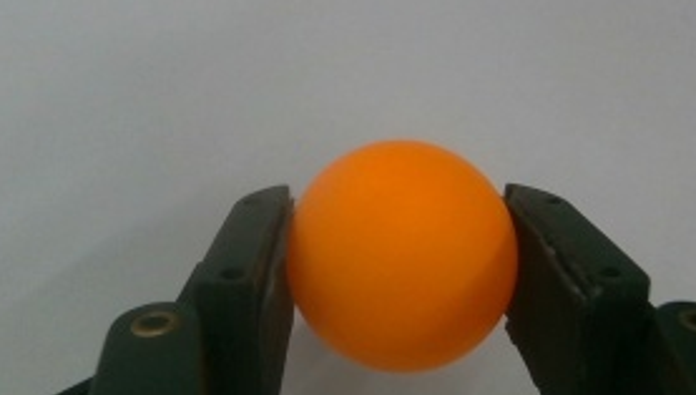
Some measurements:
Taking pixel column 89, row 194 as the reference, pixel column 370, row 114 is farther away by 2.9 cm.
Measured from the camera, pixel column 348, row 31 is 18.9 cm away.
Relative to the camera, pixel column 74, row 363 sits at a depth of 12.2 cm.
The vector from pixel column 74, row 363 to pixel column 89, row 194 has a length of 4.4 cm.
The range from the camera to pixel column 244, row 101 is 16.6 cm.
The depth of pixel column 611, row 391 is 6.8 cm.
